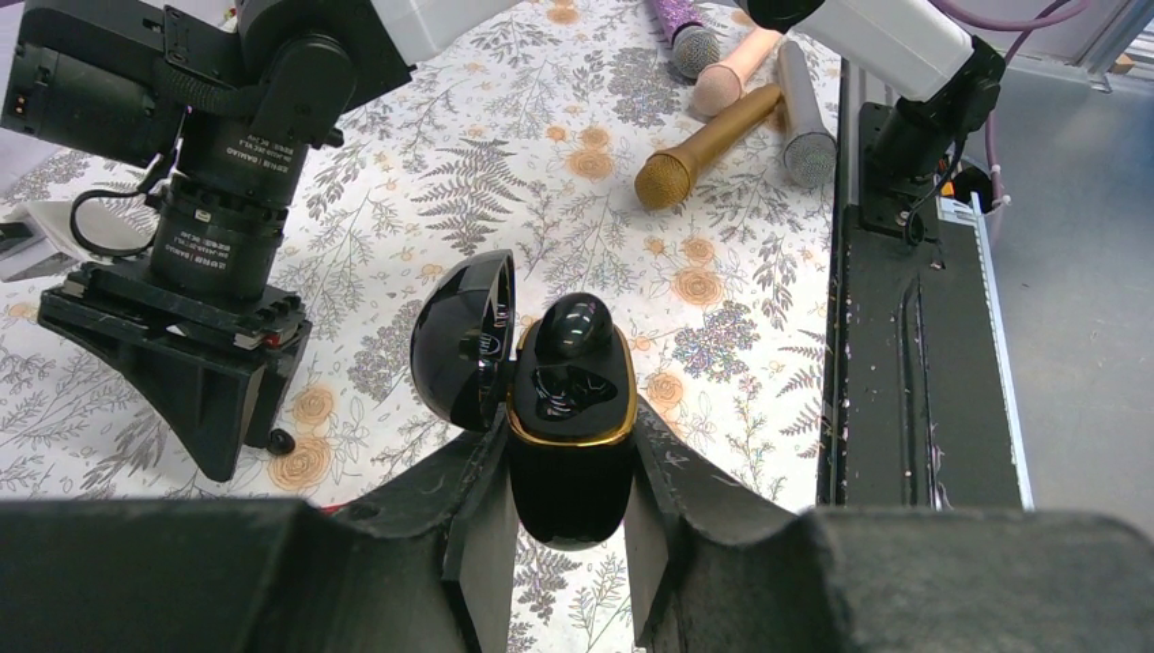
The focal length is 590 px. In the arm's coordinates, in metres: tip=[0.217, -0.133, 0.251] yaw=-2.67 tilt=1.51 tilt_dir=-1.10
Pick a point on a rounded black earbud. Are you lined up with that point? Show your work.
Rounded black earbud: pixel (574, 327)
Where the gripper would land if lowered vertically: (571, 406)
Error right in the image ≈ 0.000 m
Error up in the image ≈ -0.005 m (measured in the arm's xy plane; from this camera angle, the point appears above the landing spot)
Image right, in the arm's axes = (cos(yaw), sin(yaw)) = (cos(-2.67), sin(-2.67)) = (-0.891, -0.454)
Image up, in the arm's axes = (-sin(yaw), cos(yaw)) = (0.454, -0.891)
Move = error right * image right + error up * image up = 0.000 * (-0.891, -0.454) + (-0.005) * (0.454, -0.891) = (-0.002, 0.004) m
New position = tip + move = (0.217, -0.133) + (-0.002, 0.004) = (0.215, -0.129) m
Length of the move = sqrt((-0.002)^2 + 0.004^2) = 0.004 m
Lined up (within 0.02 m)? 0.004 < 0.02, so yes
